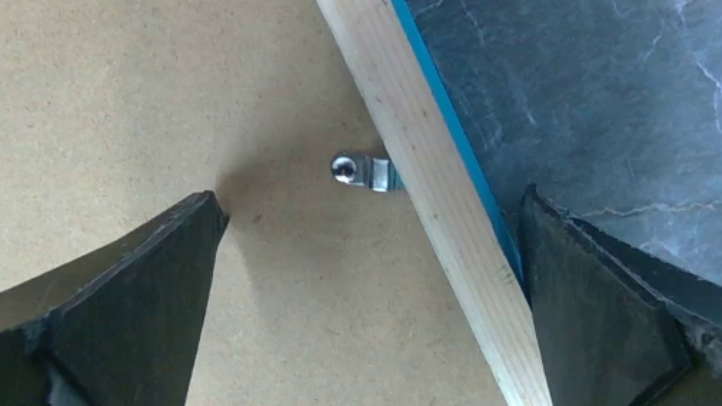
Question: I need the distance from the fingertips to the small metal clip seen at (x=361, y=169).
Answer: 0.009 m

